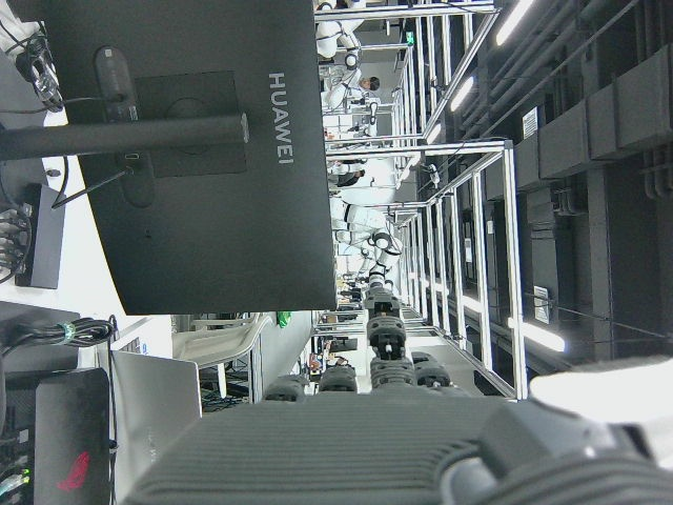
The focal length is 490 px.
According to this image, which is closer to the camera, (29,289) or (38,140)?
(38,140)

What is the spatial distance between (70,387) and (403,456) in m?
0.70

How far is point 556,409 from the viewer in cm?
7.4

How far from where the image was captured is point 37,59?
0.68 m

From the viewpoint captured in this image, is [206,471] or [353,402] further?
[353,402]

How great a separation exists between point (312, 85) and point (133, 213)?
0.30 m

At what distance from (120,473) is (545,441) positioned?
0.91 m

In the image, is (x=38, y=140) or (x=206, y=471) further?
(x=38, y=140)

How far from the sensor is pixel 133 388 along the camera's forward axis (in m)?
0.80

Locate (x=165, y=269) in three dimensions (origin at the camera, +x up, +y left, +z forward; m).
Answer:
(-0.020, 0.248, 0.703)

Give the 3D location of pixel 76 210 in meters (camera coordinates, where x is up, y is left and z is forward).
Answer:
(0.070, 0.406, 0.756)

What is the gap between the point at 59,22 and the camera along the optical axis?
22.59 inches

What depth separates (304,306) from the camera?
712 millimetres

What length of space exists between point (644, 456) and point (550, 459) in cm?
2.0

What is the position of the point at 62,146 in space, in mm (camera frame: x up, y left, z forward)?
(120, 301, 532)

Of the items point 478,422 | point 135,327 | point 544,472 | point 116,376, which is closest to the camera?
point 544,472

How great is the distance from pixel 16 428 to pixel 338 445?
0.64 metres

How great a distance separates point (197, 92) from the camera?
1.943 ft

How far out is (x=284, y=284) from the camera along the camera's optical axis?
69.5 cm

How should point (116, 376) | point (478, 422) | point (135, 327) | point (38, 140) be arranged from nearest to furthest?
point (478, 422)
point (38, 140)
point (116, 376)
point (135, 327)

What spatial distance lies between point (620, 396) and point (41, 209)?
27.88 inches

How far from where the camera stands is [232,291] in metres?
0.71

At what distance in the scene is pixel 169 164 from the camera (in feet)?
2.09
